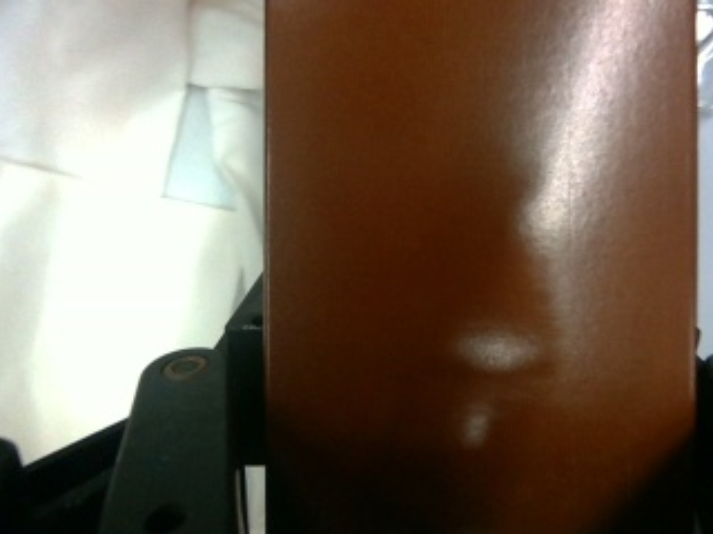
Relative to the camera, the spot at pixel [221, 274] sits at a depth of 25 centimeters.
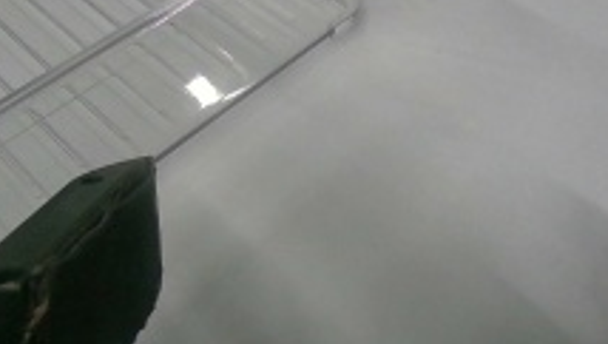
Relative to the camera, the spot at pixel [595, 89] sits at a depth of 15 centimeters.
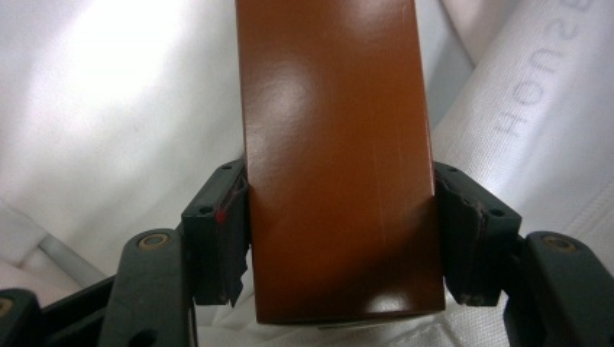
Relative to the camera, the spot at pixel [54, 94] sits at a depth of 14 centimeters.
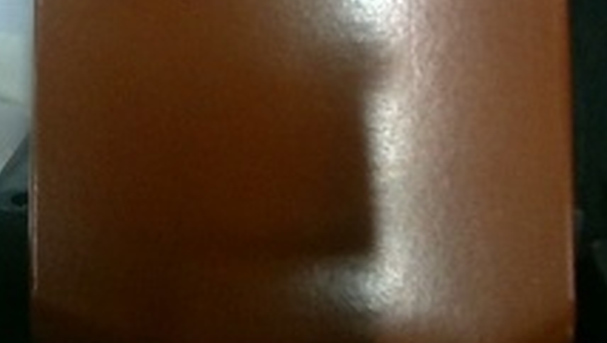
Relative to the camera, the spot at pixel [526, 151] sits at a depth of 7 centimeters.
